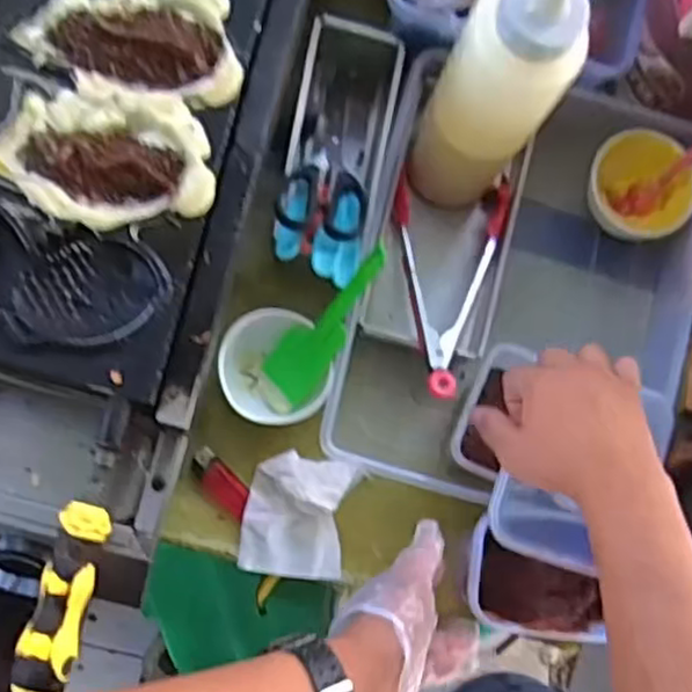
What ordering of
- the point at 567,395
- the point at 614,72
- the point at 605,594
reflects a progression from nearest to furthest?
the point at 605,594 → the point at 567,395 → the point at 614,72

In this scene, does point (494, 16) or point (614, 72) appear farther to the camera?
point (614, 72)

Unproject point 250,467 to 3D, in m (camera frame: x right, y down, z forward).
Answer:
(-0.083, 0.110, 0.671)

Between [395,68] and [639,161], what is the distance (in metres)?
0.232

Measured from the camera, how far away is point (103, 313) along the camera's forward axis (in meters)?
0.496

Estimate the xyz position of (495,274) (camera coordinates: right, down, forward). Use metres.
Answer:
(0.127, -0.053, 0.710)

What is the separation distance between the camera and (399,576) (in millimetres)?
500

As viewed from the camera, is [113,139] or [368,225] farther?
[368,225]

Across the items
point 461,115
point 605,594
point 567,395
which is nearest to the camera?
point 605,594

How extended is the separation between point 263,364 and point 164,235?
205 millimetres

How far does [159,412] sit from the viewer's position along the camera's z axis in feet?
1.590

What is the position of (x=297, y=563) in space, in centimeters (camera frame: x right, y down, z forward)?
(-4.2, 18.9, 64.5)

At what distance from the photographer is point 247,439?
0.672 m

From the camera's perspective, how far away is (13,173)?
490 mm

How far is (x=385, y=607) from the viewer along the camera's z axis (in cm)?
47.5

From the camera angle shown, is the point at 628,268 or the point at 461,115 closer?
the point at 461,115

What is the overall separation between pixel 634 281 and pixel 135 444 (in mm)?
486

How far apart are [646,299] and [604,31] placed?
0.230m

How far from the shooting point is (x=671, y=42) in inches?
27.72

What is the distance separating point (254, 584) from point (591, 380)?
1.436 ft

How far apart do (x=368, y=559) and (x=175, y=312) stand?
0.295 meters

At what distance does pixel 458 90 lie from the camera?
0.623m

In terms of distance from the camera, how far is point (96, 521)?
45.6 cm
